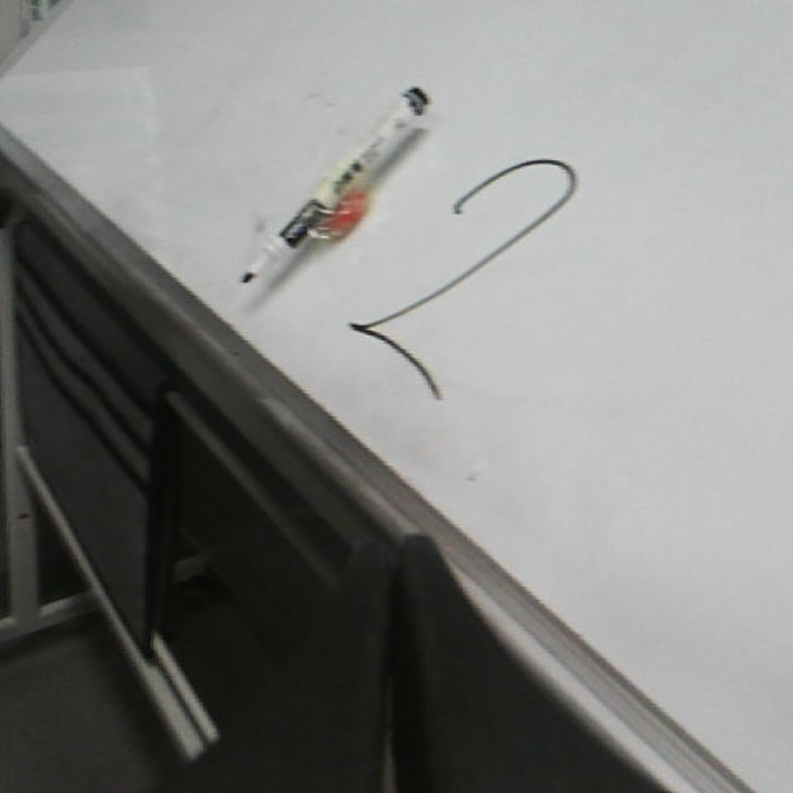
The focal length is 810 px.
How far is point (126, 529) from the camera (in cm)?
74.5
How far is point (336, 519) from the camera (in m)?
0.373
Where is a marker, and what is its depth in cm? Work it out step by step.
Location: (354, 169)
Edges: (264, 267), (425, 94)
Size in pixels = sqrt((425 - 264)^2 + (267 - 94)^2) = 236 px
Actual size: about 12.5 cm
Depth = focal length * actual size / size in pixels = 810 * 12.5 / 236 = 42.9 cm
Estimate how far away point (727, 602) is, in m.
0.263
